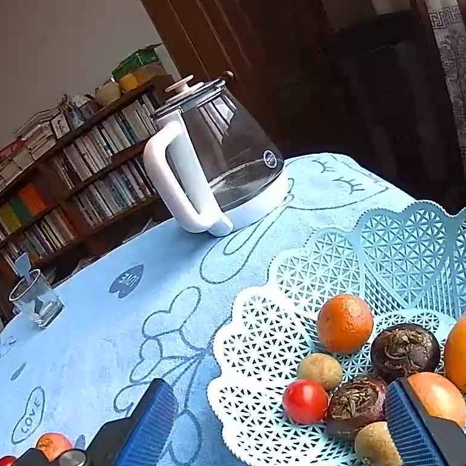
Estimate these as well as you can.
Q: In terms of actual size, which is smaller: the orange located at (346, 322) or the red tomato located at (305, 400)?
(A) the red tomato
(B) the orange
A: (A)
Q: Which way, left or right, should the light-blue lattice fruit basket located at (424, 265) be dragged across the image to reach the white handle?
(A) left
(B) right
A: (A)
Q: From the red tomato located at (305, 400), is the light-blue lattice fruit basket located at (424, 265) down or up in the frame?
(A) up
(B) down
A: (A)
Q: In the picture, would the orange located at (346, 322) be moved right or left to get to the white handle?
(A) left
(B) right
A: (A)
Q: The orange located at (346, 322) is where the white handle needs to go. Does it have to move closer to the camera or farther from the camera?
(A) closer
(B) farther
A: (A)
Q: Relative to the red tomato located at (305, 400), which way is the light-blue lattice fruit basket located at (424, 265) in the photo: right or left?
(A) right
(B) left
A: (A)
